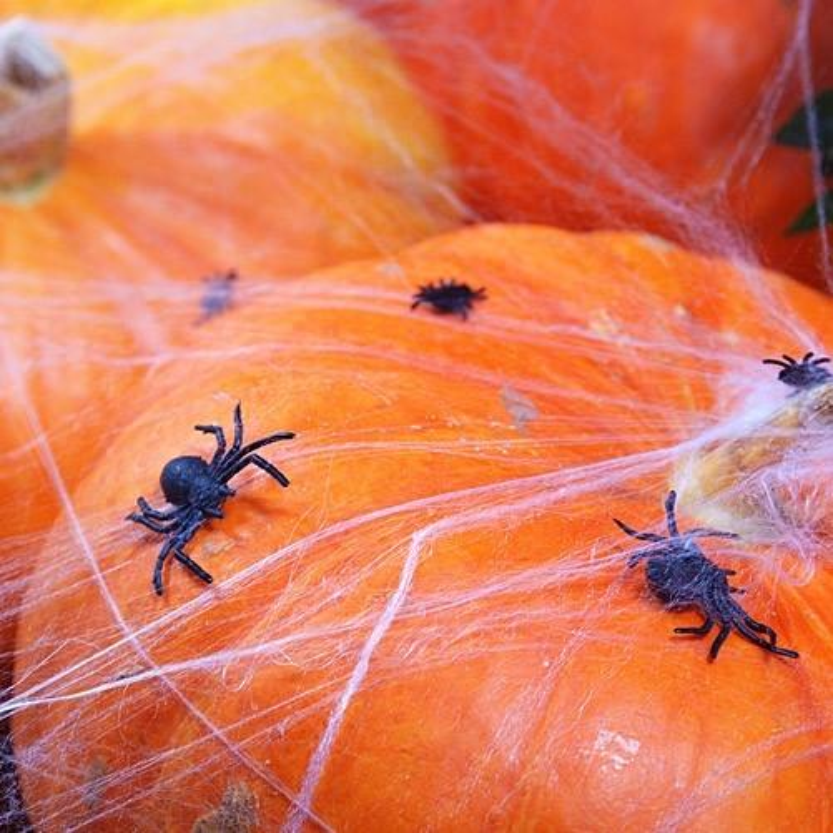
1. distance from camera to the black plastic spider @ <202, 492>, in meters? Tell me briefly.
0.272 metres.
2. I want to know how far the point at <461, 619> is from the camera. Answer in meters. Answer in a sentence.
That's 0.261 metres.
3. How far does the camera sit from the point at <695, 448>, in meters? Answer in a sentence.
The point at <695, 448> sits about 0.299 metres away.
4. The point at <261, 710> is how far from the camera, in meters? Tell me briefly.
0.260 metres.
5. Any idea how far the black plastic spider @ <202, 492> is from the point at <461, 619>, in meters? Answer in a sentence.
My estimate is 0.050 metres.
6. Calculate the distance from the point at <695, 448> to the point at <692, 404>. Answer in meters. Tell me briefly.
Just about 0.021 metres.
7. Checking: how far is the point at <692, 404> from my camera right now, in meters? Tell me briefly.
0.318 metres.
